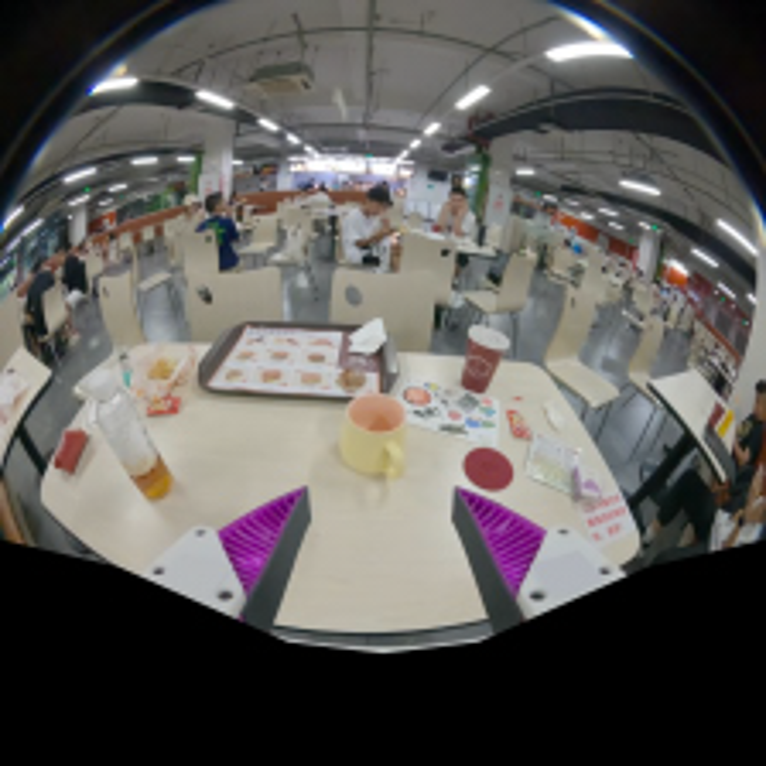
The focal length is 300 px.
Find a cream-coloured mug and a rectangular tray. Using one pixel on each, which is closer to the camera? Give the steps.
Cream-coloured mug: pixel (374, 436), depth ≈ 38.4 cm
Rectangular tray: pixel (288, 360), depth ≈ 64.3 cm
Comparison: 38.4 < 64.3
Closer to the camera: cream-coloured mug
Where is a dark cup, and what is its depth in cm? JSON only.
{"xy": [483, 360], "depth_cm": 57.4}
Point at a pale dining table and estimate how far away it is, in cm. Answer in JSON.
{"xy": [326, 514], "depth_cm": 36.9}
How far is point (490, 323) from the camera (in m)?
3.069
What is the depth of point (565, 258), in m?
3.959
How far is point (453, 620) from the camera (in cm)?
25.6
